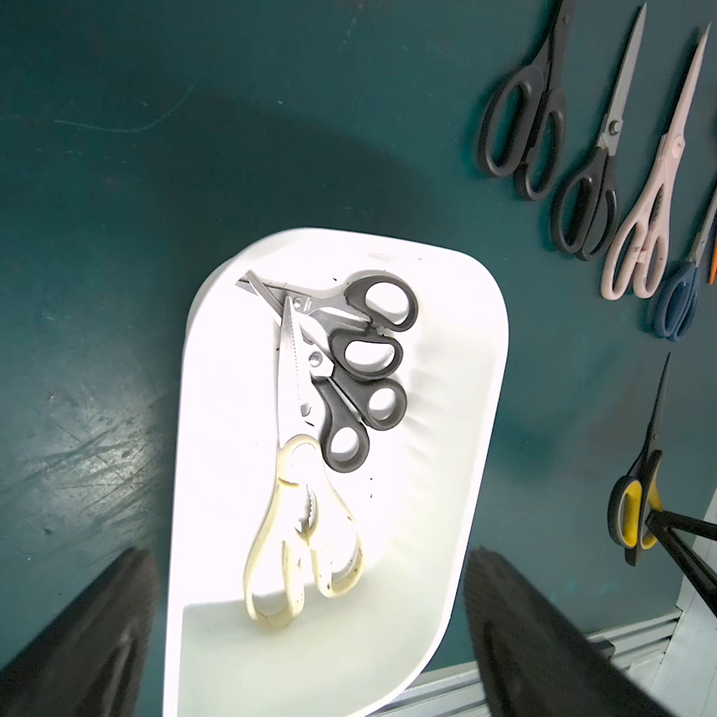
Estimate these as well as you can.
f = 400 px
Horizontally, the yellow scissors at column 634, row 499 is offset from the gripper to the right.
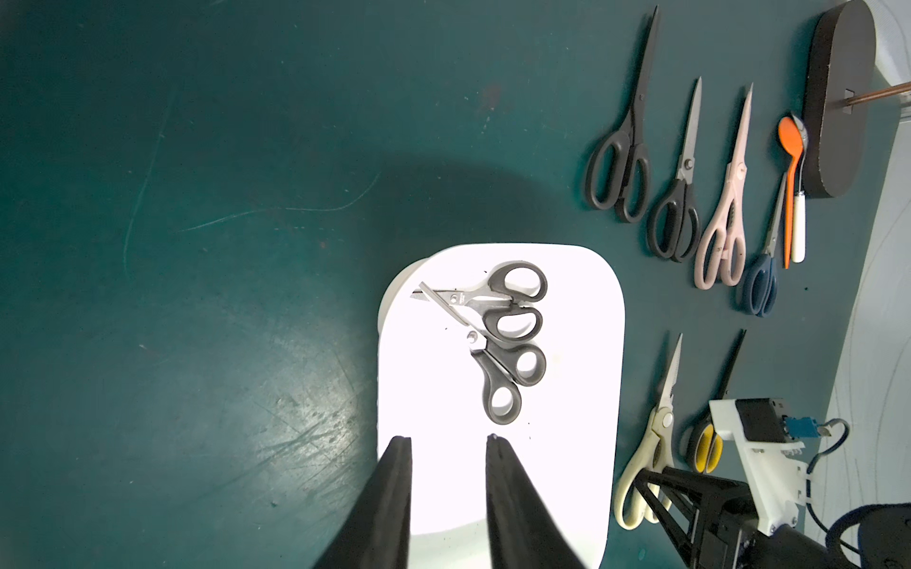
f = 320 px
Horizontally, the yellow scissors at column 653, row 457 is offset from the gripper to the right.
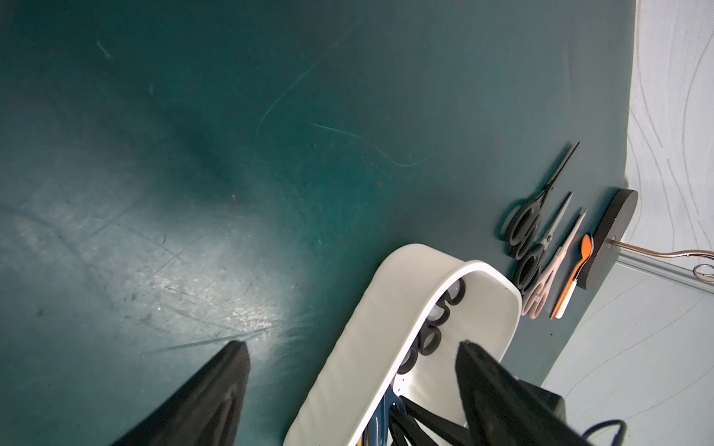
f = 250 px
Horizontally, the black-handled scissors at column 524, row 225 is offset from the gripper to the right.
